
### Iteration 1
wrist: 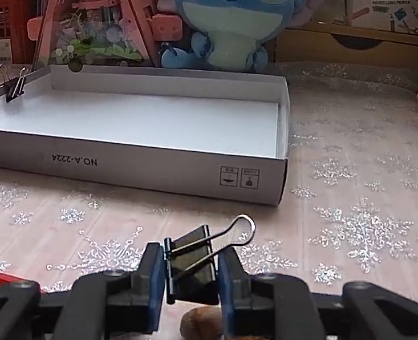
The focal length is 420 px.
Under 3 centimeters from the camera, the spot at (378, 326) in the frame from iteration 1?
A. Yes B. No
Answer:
B

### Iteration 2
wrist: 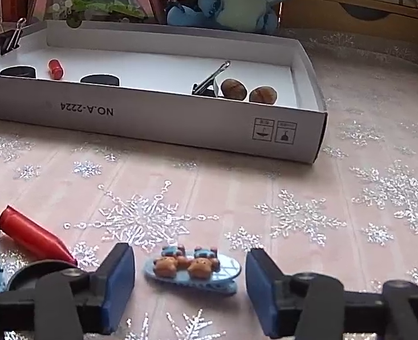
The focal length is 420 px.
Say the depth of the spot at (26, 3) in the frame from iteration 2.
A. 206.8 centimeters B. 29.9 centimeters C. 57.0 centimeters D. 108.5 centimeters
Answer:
C
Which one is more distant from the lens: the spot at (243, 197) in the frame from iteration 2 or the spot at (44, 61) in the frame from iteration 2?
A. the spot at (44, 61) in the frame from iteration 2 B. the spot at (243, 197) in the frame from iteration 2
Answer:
A
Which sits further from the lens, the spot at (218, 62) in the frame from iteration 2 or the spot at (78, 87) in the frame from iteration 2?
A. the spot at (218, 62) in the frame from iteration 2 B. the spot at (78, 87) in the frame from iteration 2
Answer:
A
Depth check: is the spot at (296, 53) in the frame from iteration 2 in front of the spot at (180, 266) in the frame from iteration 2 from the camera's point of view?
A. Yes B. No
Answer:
B
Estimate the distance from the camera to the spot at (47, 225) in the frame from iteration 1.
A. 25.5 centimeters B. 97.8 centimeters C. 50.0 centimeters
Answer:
A
